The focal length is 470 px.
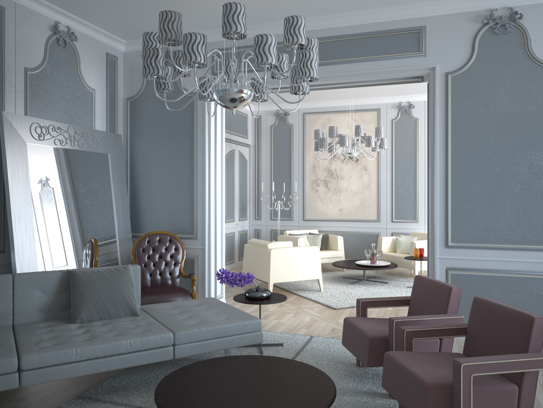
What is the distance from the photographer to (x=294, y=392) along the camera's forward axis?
223 cm

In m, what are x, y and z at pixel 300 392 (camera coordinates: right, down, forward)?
(0.14, 0.93, 2.23)

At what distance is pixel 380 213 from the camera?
7.62 m

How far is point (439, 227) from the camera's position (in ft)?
12.8

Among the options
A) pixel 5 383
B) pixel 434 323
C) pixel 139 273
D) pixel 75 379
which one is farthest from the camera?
pixel 139 273

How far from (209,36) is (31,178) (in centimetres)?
209

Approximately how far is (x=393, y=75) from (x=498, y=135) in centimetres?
98

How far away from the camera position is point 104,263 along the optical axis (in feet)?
14.2

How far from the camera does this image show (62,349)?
2.45 metres

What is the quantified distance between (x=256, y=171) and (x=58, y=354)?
238 inches

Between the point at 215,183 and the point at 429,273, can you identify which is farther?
the point at 215,183

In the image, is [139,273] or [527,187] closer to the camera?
[139,273]

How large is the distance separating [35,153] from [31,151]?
44 millimetres

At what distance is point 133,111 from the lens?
15.9 feet

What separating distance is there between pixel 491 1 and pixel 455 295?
242 cm

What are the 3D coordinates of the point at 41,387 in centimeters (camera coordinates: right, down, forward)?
(-140, 117, 287)

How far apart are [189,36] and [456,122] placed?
252cm

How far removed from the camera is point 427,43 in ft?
12.8

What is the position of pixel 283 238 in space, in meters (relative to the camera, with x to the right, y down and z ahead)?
(0.19, 0.65, 7.26)

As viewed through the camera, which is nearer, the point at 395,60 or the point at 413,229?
the point at 395,60

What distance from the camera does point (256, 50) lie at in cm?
222

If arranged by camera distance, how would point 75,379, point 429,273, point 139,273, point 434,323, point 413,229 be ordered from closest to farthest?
point 434,323 → point 75,379 → point 139,273 → point 429,273 → point 413,229

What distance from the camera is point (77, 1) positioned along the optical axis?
12.6 feet
